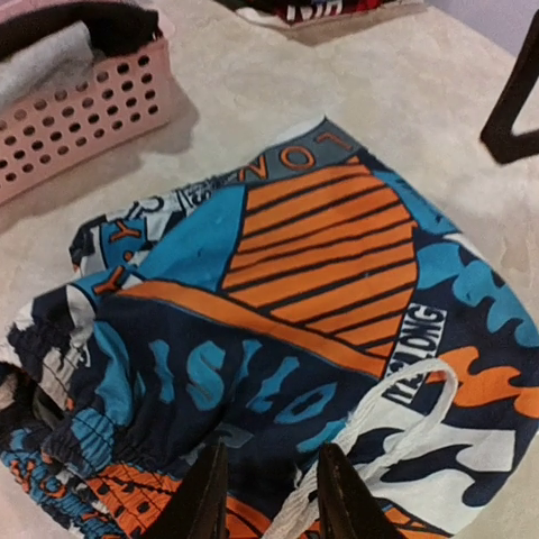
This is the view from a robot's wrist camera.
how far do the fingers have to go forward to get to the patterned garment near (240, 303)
About 6.5 cm, forward only.

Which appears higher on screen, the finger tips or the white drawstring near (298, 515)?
The finger tips are higher in the 2D image.

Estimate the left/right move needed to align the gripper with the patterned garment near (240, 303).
It comes to 1.2 cm to the left.

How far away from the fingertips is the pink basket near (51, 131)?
Around 24.6 cm, I'd say.

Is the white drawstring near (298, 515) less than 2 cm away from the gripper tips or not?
no

